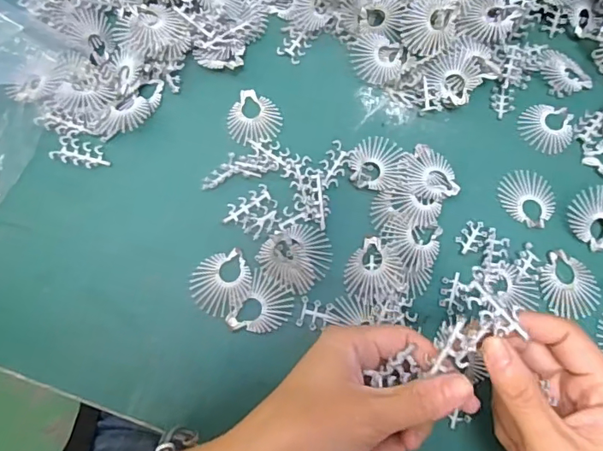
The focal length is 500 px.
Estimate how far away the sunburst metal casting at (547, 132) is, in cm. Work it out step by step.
Opposite edges: (517, 129), (573, 129)
Real span: about 4.4 cm
Apparent span = 573 - 517 = 56 px
Distance from the camera = focal length * real span / apparent span = 500 * 4.4 / 56 = 39.3 cm
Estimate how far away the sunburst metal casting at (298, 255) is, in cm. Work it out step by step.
Opposite edges: (270, 236), (322, 277)
Real span: about 4.6 cm
Apparent span = sqrt((322 - 270)^2 + (277 - 236)^2) = 66 px
Distance from the camera = focal length * real span / apparent span = 500 * 4.6 / 66 = 34.8 cm
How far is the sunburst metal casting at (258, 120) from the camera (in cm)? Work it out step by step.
Opposite edges: (227, 117), (282, 117)
Real span: about 4.2 cm
Apparent span = 282 - 227 = 55 px
Distance from the camera = focal length * real span / apparent span = 500 * 4.2 / 55 = 38.2 cm
